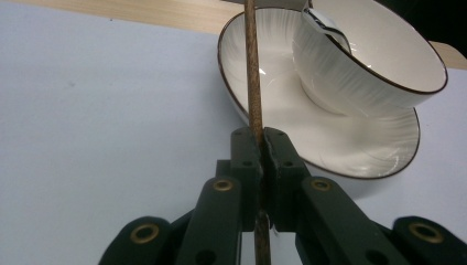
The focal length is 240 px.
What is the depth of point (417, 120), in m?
0.200
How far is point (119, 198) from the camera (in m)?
0.132
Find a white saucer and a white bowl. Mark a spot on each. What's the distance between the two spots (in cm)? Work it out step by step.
White saucer: at (359, 148), depth ≈ 19.5 cm
White bowl: at (371, 83), depth ≈ 14.5 cm
Offset across the image ≈ 4.7 cm
Depth offset = 19.5 - 14.5 = 5.0 cm
Distance = sqrt(offset across the image^2 + depth offset^2) = sqrt(4.7^2 + 5.0^2) = 6.9 cm
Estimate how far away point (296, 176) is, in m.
0.074
